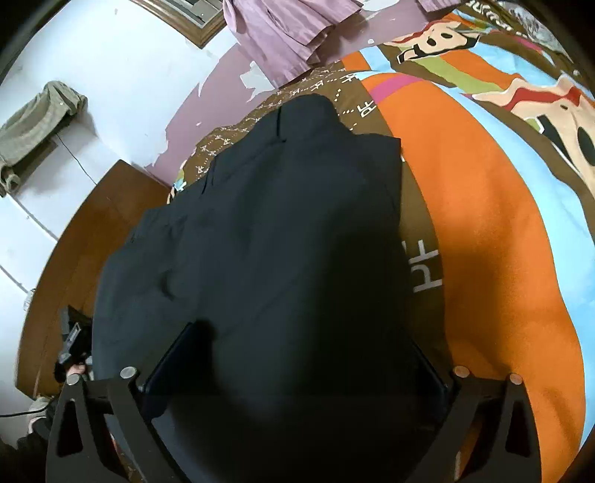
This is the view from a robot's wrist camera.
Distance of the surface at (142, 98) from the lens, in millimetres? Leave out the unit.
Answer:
790
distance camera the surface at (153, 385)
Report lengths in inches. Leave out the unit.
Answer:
2.4
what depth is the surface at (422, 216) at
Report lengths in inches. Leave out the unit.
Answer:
4.7
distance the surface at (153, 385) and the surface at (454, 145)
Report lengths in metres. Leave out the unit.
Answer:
0.217
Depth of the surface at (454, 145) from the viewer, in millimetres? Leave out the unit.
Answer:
119
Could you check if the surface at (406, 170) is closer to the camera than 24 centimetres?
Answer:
Yes.
